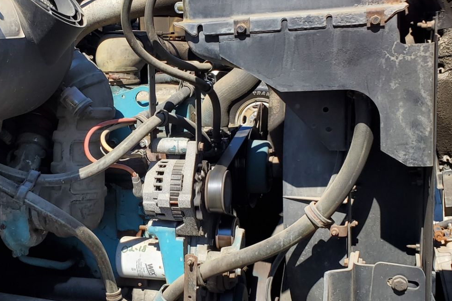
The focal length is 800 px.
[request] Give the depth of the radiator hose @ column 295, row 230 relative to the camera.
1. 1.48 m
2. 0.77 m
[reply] 1. 1.48 m
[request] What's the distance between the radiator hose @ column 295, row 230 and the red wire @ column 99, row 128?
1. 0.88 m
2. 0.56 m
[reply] 2. 0.56 m
